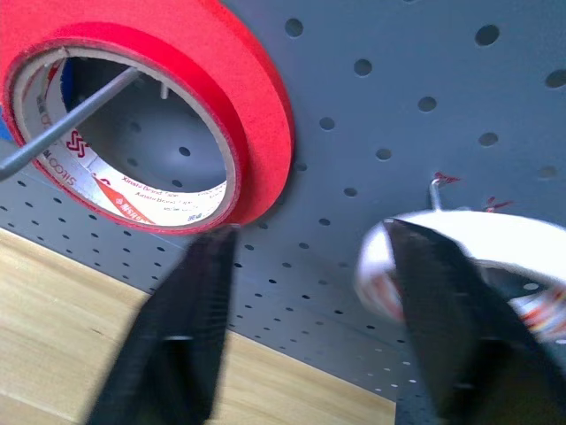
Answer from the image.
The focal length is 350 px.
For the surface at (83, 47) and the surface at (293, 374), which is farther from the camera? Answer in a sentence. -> From the camera's viewpoint, the farther of the surface at (83, 47) and the surface at (293, 374) is the surface at (293, 374).
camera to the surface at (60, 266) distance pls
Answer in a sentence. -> Seen from the camera, the surface at (60, 266) lies at a depth of 27.5 cm.
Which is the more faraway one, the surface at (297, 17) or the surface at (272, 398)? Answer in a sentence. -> Between the surface at (297, 17) and the surface at (272, 398), the greater distance from the camera belongs to the surface at (272, 398).
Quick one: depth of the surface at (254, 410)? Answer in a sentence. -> The scene depth at the surface at (254, 410) is 26.7 cm.
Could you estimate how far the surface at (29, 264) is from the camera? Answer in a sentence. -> The estimated depth of the surface at (29, 264) from the camera is 26.8 cm.
